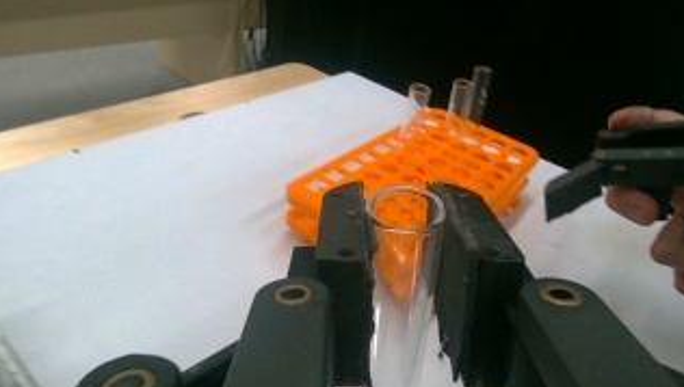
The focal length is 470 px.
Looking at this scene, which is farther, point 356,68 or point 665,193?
point 356,68

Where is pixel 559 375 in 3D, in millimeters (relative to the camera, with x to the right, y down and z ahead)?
(28, 24, 59)

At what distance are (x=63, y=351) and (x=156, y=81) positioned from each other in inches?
82.38

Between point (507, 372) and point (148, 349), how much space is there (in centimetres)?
24.3

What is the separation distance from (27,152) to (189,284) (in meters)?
0.254

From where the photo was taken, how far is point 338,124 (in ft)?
1.794

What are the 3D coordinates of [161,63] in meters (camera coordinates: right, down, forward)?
(-0.866, -0.622, 2.298)

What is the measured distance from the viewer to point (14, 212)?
348 millimetres

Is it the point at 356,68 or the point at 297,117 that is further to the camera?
the point at 356,68

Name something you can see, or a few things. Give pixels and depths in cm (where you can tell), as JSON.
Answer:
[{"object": "clear test tube", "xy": [405, 282]}, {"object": "orange rack", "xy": [433, 152], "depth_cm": 42.3}]

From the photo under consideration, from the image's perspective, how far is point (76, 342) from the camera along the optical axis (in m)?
0.267

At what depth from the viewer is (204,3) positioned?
175.1 cm

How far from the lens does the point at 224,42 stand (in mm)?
1886

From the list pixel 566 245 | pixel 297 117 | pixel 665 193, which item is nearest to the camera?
pixel 665 193

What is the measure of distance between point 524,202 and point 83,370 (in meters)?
0.399

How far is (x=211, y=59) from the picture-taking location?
199.5cm

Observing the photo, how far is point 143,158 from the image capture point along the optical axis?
432mm

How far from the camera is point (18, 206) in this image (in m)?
0.354
